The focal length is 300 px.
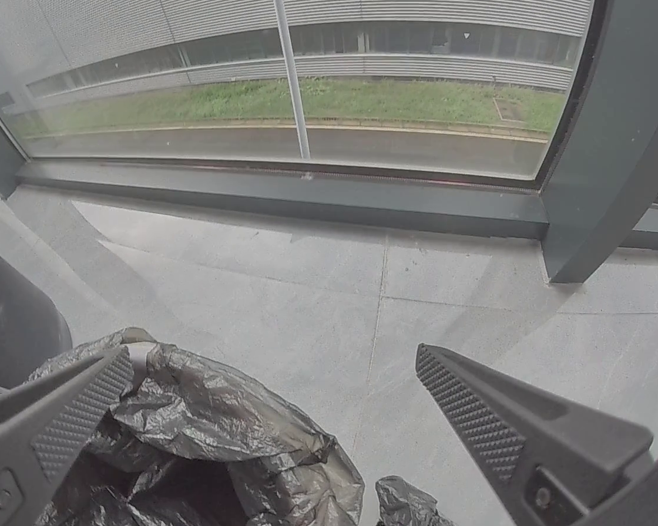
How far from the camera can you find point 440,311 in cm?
41.3

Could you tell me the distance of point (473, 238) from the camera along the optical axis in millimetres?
462

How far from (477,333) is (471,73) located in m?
0.34

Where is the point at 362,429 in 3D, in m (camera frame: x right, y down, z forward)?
(0.043, 0.195, 0.350)

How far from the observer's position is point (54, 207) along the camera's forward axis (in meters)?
0.58

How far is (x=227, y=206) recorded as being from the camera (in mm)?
524

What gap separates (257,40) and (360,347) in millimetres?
447

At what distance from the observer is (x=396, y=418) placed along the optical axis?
0.35 metres

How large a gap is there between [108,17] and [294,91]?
35.9 centimetres

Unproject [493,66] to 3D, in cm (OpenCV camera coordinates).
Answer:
(23.2, -24.5, 33.6)

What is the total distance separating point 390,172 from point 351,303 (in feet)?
0.72

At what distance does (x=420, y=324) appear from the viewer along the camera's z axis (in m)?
0.41

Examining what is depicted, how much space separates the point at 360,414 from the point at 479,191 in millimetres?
355

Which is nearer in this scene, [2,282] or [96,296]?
[2,282]

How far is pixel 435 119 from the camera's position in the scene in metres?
0.42

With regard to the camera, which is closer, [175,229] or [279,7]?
[279,7]

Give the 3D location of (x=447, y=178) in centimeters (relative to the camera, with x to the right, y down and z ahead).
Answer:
(19.4, -12.8, 47.1)

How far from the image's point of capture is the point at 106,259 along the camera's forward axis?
0.49m

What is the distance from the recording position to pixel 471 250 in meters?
0.45

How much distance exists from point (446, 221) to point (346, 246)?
0.15 metres
